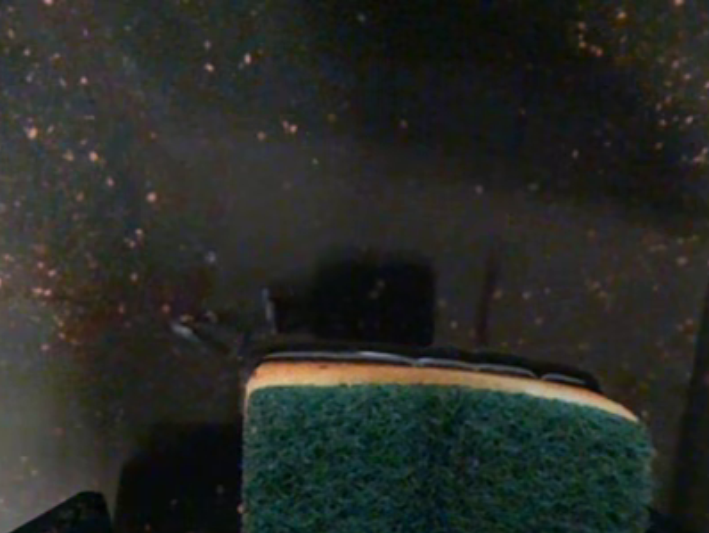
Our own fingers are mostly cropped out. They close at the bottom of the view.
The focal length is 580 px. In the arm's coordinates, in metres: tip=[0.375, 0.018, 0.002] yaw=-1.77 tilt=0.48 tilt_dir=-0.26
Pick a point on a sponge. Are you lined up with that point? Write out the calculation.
Sponge: pixel (440, 500)
Where the gripper would land: (349, 527)
Gap right in the image ≈ 0.011 m
Gap up in the image ≈ 0.010 m
Image right, in the arm's axes = (cos(yaw), sin(yaw)) = (cos(-1.77), sin(-1.77)) = (-0.198, -0.980)
Image up, in the arm's axes = (-sin(yaw), cos(yaw)) = (0.980, -0.198)
Move = gap right × image right + gap up × image up = 0.011 × (-0.198, -0.980) + 0.010 × (0.980, -0.198) = (0.008, -0.013) m
New position = tip + move = (0.375, 0.018) + (0.008, -0.013) = (0.383, 0.005) m
Distance to move = √(0.008² + (-0.013)²) = 0.015 m
Lined up (within 0.02 m)? 0.015 < 0.02, so yes
